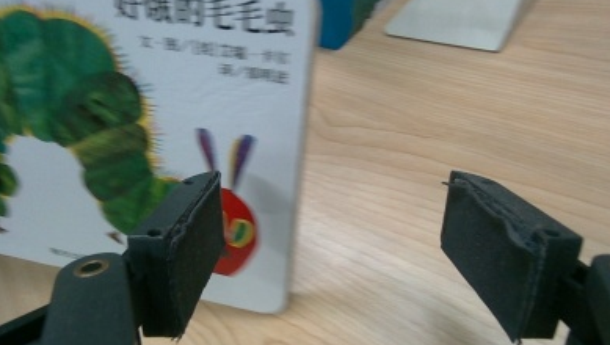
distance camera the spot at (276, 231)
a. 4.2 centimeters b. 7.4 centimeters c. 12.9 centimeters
c
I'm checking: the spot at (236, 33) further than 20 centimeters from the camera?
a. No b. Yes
a
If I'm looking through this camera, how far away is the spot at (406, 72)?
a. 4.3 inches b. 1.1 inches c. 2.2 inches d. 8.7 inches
d
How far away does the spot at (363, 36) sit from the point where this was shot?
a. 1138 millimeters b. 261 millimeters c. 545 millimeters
b
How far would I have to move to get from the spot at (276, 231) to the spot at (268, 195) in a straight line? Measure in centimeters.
1.5 centimeters.
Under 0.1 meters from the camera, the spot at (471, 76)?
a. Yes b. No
b
